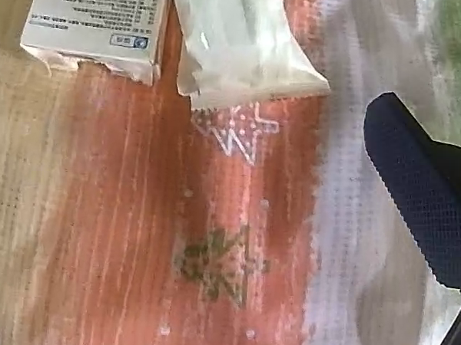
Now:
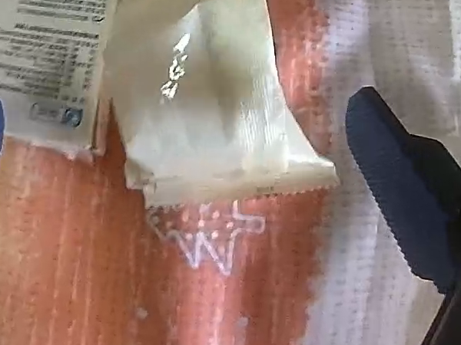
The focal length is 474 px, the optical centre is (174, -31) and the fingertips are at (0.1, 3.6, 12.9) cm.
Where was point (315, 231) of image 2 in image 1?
[316, 131]
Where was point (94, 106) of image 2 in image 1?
[156, 36]
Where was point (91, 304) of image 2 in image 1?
[147, 192]
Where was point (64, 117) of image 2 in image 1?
[134, 43]
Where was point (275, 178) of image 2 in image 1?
[285, 86]
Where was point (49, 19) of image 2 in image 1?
out of view
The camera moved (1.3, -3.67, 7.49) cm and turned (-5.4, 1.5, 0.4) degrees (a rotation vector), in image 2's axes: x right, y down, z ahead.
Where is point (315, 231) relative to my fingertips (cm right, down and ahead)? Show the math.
In image 1: (316, 131)
Lens distortion: too large to triangulate
Depth by eye ~ 14.7 cm
Right of the camera ~ 5.1 cm
Down from the camera ~ 9.5 cm
From the fingertips = (right, down, depth) - fingertips = (5.1, 9.5, 14.7) - (0.1, 3.6, 12.9) = (5.0, 5.9, 1.8) cm
Between the fingers? no
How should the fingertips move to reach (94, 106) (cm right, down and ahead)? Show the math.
In image 1: (156, 36)
Lens distortion: small
Corrected for the turn = (156, 36) rotated by (5.4, -1.5, -0.4) degrees = (144, -9)
Disparity in y = -9 - 106 = -115 px
Pixels from centre = -9 - (-31) = 22 px
Depth = (focal length * move down - pixels from centre * move ahead) / disparity = (474 * (-3.67) - 22 * 7.49) / (-115) = (-1739.58 - 164.78) / (-115) = -1904.36 / (-115) = 16.6 cm
Right of the camera ~ -2.9 cm
Down from the camera ~ 5.0 cm
From the fingertips = (right, down, depth) - fingertips = (-2.9, 5.0, 16.6) - (0.1, 3.6, 12.9) = (-3.0, 1.4, 3.7) cm
Between the fingers? no
